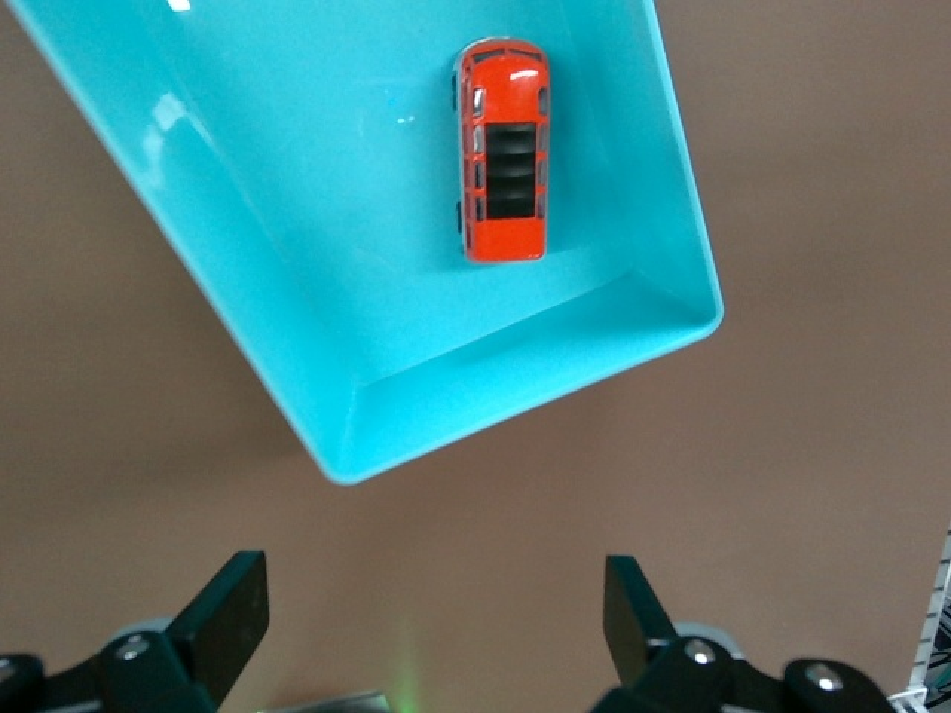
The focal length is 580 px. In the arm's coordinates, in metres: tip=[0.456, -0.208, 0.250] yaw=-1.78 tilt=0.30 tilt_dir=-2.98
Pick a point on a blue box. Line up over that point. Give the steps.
Blue box: pixel (278, 129)
Going straight down, the gripper lands at: (417, 303)
Error right in the picture ≈ -0.078 m
Error up in the picture ≈ 0.113 m
Picture right, in the arm's axes = (cos(yaw), sin(yaw)) = (cos(-1.78), sin(-1.78)) = (-0.208, -0.978)
Picture up, in the arm's axes = (-sin(yaw), cos(yaw)) = (0.978, -0.208)
Move = error right * picture right + error up * picture up = -0.078 * (-0.208, -0.978) + 0.113 * (0.978, -0.208) = (0.127, 0.053) m
Goal = tip + move = (0.456, -0.208) + (0.127, 0.053) = (0.583, -0.155) m
Distance to move = sqrt(0.127^2 + 0.053^2) = 0.138 m
Already lined up (within 0.02 m)? 0.138 >= 0.02, so no
